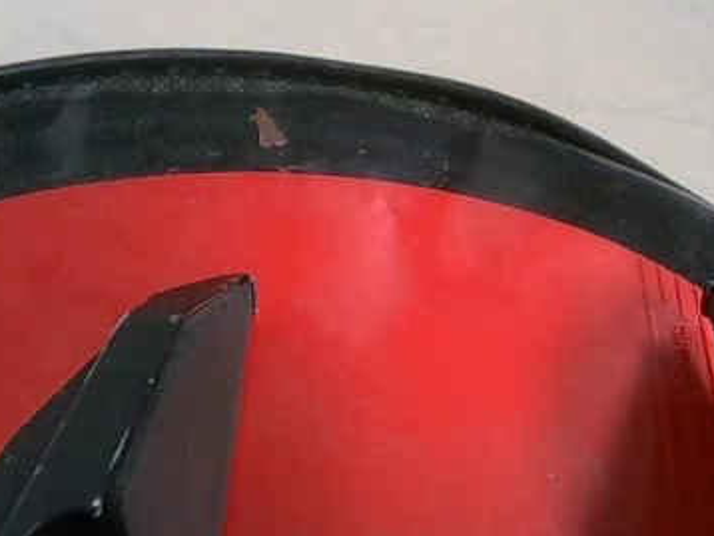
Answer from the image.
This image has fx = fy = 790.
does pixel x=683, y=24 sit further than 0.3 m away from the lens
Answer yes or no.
No
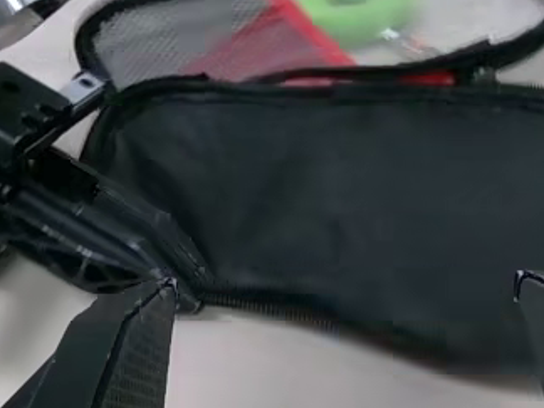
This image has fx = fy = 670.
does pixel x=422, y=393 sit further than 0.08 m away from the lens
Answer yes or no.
Yes
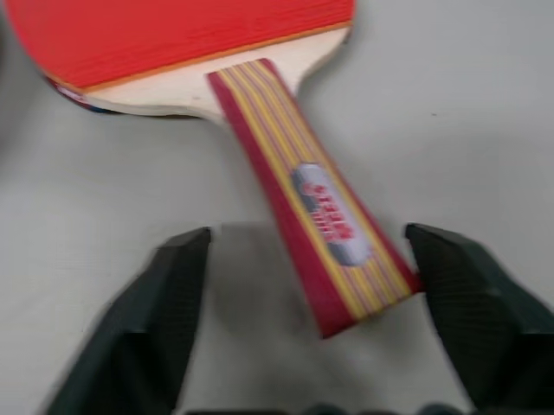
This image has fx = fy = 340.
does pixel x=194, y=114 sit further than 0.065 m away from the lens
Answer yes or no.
Yes
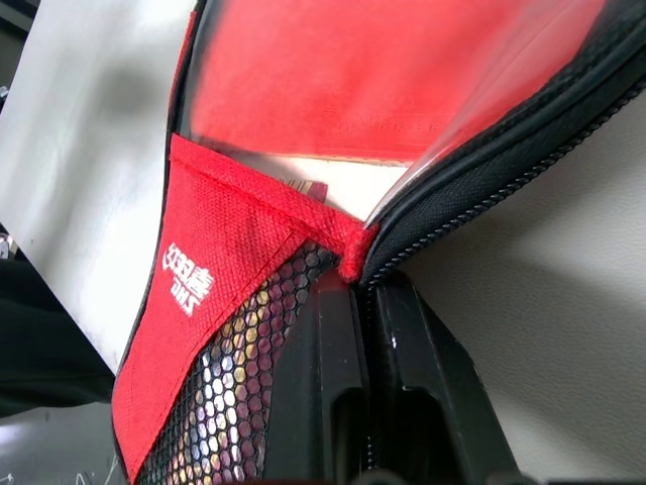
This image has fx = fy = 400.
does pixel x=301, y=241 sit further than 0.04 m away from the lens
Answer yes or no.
Yes
